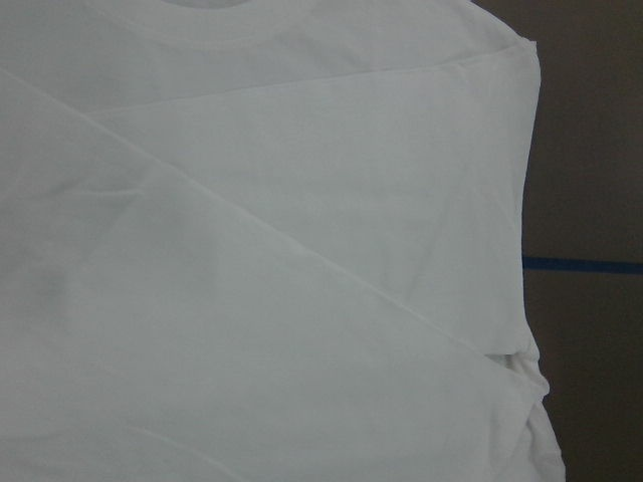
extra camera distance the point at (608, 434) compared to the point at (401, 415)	77 mm
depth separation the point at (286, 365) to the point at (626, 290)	126 mm
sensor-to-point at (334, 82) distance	313 mm
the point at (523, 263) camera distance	366 mm
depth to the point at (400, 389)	308 mm
